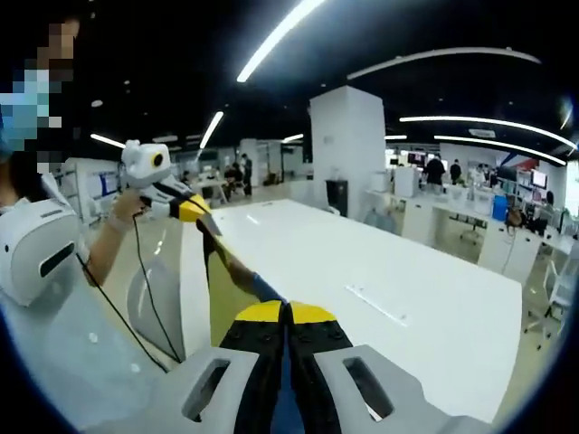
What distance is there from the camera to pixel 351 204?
3.10m

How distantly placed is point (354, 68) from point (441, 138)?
569.3cm

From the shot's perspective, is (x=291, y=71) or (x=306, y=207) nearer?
(x=306, y=207)

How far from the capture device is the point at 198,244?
3.585 ft

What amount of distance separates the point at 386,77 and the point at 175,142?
6817mm

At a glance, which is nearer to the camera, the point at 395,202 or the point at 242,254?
the point at 242,254

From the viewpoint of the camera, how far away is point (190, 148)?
241.34 inches

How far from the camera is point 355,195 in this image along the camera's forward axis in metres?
3.04

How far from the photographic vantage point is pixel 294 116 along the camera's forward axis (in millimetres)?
4856

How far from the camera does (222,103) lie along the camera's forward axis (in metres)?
3.65

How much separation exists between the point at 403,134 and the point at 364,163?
5.18m

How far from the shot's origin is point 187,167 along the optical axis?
20.543 feet

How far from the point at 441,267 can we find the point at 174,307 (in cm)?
112.9

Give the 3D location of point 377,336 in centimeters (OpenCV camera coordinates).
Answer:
(25.1, 32.5, 41.0)

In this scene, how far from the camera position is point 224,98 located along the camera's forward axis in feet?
11.09

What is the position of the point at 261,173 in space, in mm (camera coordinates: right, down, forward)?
(-872, -1616, 6719)

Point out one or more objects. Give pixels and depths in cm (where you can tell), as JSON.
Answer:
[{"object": "white pillar", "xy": [348, 149], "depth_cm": 287.8}, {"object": "table", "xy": [381, 271], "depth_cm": 72.1}, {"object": "garment", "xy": [222, 280]}]

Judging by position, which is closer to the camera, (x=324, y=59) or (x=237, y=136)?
(x=324, y=59)
